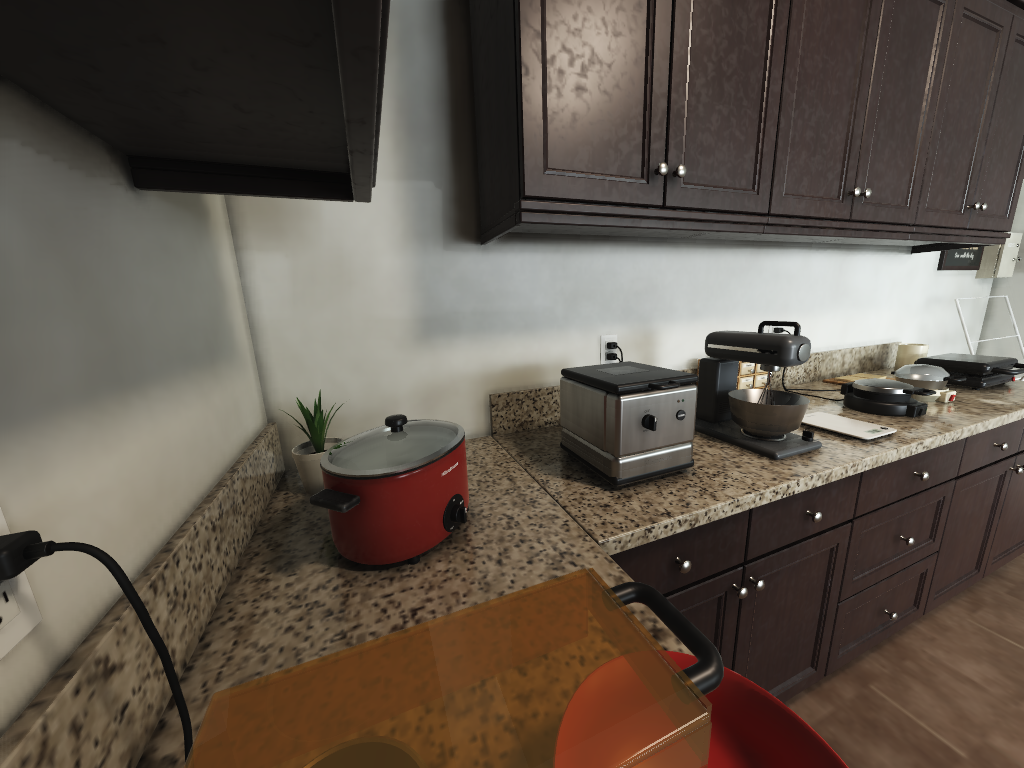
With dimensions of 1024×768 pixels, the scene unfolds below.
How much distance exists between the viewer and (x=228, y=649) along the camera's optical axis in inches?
19.53

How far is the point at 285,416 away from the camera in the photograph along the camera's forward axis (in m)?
1.030

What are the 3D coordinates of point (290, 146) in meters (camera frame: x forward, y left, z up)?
(0.502, 0.304, 0.326)

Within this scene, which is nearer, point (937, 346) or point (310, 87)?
point (310, 87)

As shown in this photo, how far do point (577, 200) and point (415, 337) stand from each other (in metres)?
0.594

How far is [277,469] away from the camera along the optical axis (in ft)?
3.206

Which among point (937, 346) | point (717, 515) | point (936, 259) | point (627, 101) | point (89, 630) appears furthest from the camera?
point (937, 346)

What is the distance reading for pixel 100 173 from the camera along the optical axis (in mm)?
458

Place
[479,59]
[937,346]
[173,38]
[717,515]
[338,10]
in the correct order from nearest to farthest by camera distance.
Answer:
[338,10] < [173,38] < [717,515] < [479,59] < [937,346]

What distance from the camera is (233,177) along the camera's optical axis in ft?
1.832

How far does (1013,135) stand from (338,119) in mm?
2699

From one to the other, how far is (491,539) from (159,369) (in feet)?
1.967

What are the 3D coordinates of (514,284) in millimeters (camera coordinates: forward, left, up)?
(1204, -8, 328)

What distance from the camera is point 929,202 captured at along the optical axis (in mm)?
1423

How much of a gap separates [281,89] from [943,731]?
2243 mm

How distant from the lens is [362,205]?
1003 mm

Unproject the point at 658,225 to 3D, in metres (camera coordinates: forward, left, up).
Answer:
(0.986, -0.396, 0.428)

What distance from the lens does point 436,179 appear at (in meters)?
1.059

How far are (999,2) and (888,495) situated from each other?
6.142 ft

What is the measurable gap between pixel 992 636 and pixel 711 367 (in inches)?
65.08

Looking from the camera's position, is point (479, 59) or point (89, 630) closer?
point (89, 630)

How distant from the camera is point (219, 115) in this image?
0.417 m
